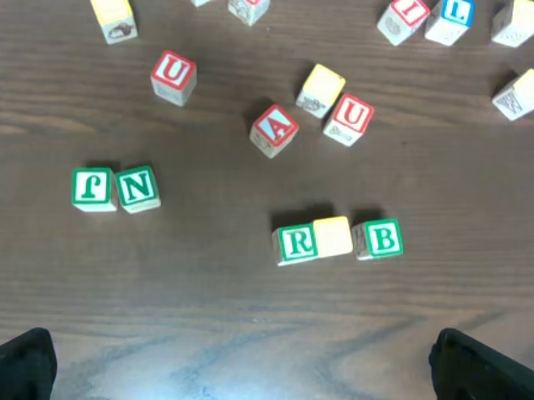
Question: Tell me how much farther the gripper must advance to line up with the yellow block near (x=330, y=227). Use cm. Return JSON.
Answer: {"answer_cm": 21.1}

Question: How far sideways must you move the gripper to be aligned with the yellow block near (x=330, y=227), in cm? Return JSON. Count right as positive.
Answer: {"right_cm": 7.5}

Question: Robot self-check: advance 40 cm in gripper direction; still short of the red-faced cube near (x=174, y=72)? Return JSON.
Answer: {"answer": false}

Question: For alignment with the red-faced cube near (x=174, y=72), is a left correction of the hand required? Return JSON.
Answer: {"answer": true}

